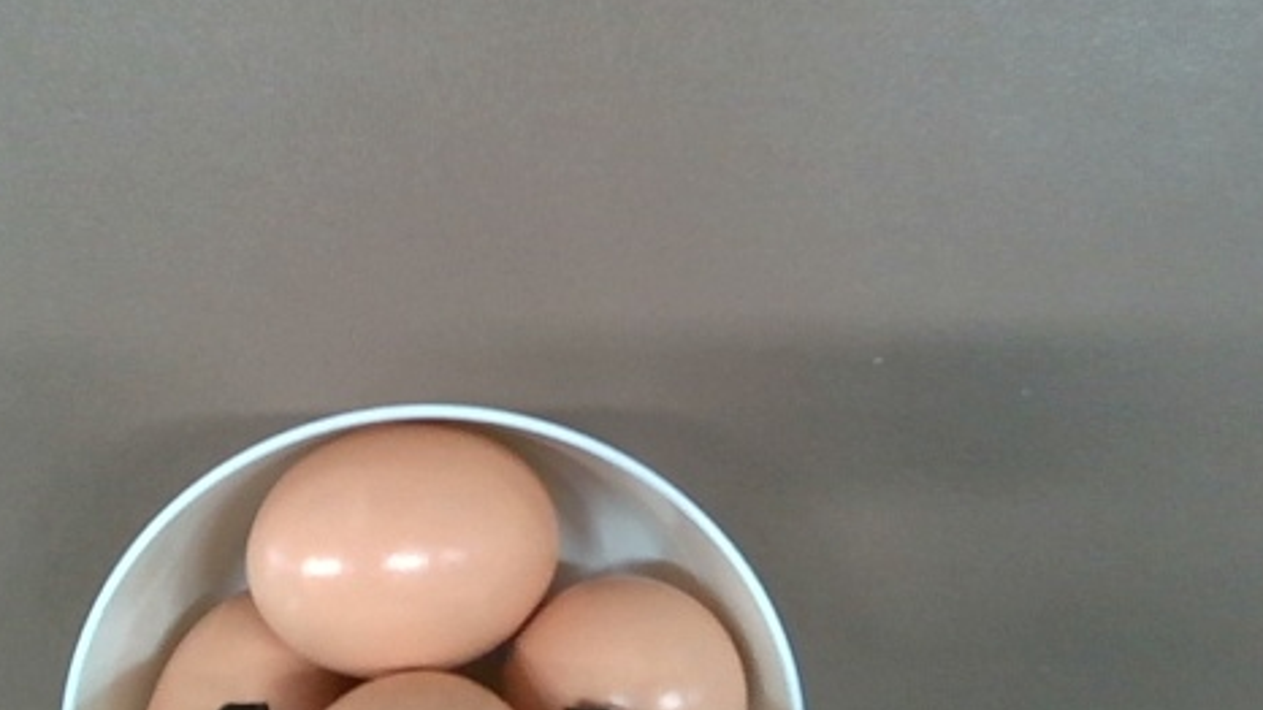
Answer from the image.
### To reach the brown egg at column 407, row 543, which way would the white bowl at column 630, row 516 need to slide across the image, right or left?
left

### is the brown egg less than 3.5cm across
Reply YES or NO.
NO

